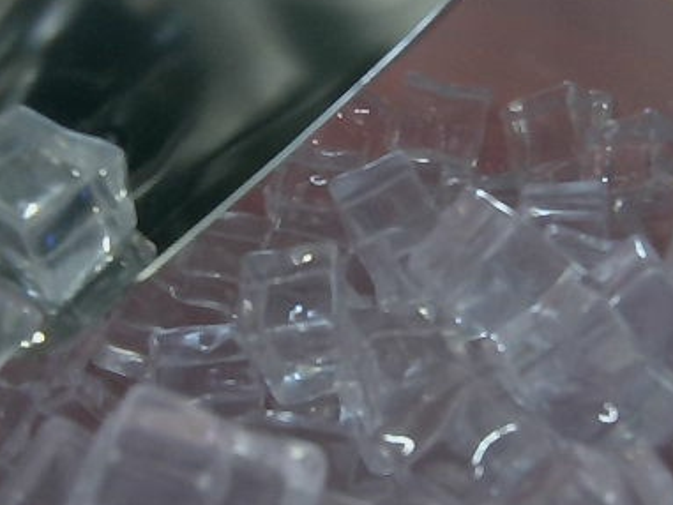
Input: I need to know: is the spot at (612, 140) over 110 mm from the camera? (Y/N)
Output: Y
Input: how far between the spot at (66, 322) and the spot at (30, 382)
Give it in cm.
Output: roughly 1.5 cm
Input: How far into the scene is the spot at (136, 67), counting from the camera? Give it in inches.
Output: roughly 6.9 in
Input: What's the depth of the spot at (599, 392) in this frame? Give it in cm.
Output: roughly 13.6 cm
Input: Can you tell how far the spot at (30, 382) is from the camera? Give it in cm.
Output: roughly 15.0 cm
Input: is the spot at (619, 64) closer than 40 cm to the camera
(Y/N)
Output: Y
